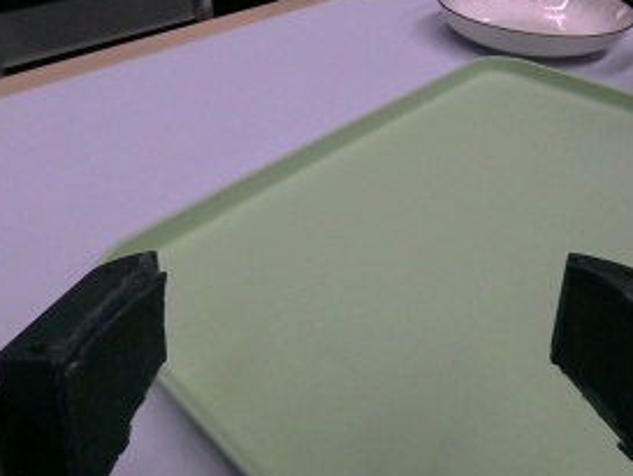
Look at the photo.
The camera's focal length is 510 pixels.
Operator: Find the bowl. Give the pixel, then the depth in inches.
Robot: 534,12, 21 inches
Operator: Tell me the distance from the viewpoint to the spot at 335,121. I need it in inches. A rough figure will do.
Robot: 14 inches.
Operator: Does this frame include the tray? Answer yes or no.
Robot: Yes.
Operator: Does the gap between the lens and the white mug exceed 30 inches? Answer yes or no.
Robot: I don't see any white mug in this image.
